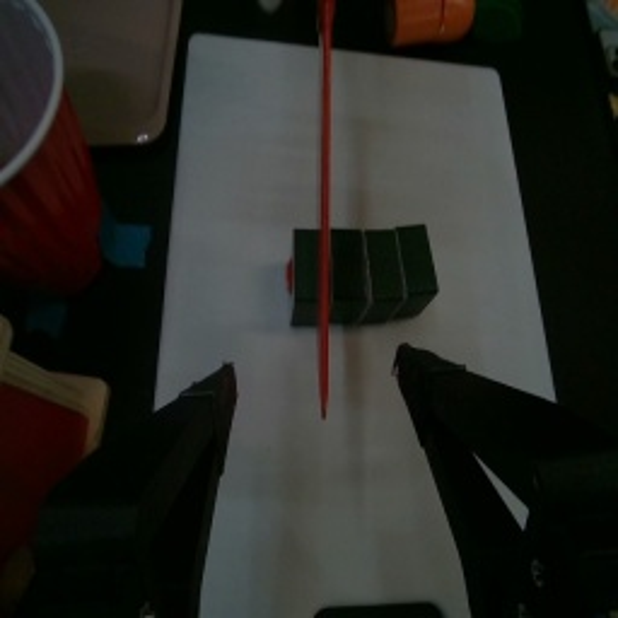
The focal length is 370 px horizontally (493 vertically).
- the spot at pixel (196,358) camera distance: 250 mm
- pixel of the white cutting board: (445,148)
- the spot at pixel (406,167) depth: 310 mm
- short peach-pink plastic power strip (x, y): not visible
